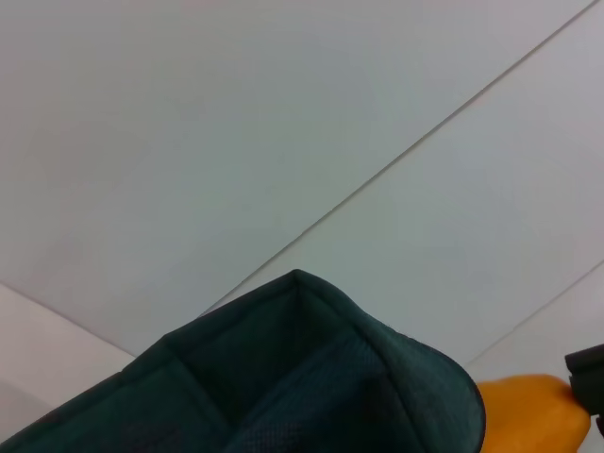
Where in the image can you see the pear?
(528,415)

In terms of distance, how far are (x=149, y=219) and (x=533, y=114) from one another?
34.1cm

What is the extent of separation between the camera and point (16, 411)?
1.046ft

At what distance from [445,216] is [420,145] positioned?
9.7 centimetres

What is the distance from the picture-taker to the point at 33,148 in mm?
347

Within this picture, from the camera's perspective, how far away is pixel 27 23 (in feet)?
1.015

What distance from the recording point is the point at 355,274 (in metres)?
0.537

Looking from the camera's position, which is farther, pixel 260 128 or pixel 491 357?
pixel 491 357

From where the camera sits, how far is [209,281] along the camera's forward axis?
1.533ft

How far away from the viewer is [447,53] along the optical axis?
43.1 centimetres

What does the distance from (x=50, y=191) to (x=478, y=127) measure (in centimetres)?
33.9

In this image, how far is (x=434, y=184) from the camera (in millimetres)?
509

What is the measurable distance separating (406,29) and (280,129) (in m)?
0.111

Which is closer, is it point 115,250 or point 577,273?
point 115,250

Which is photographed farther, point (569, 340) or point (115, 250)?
point (569, 340)

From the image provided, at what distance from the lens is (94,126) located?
13.96 inches

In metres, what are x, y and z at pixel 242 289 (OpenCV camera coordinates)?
(-0.046, 0.051, 0.486)

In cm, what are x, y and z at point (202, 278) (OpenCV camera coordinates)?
(-7.5, 4.0, 46.2)
